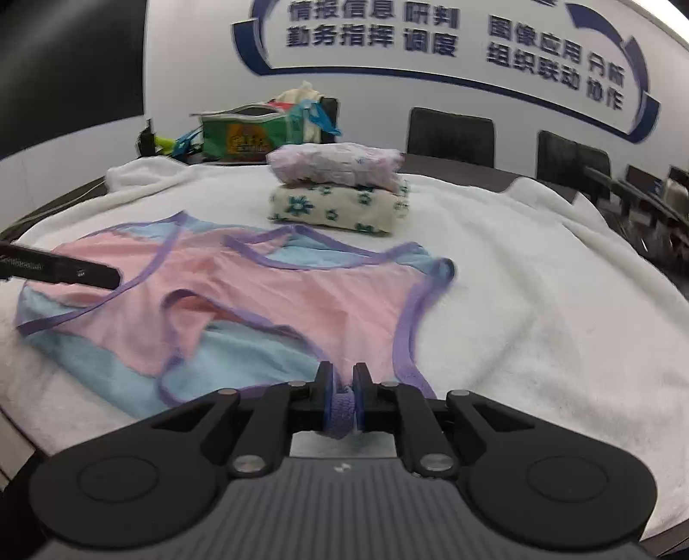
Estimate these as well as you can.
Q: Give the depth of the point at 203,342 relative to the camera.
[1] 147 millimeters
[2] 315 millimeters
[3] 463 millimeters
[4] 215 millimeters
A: 4
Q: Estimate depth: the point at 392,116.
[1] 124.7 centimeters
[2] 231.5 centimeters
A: 2
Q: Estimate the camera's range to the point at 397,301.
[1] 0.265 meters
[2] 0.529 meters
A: 1
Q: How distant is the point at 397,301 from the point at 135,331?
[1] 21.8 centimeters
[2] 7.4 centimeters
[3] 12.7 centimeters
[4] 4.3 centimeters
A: 1
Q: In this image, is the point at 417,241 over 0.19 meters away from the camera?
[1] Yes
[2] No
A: 1
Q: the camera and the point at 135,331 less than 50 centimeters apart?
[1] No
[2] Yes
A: 2
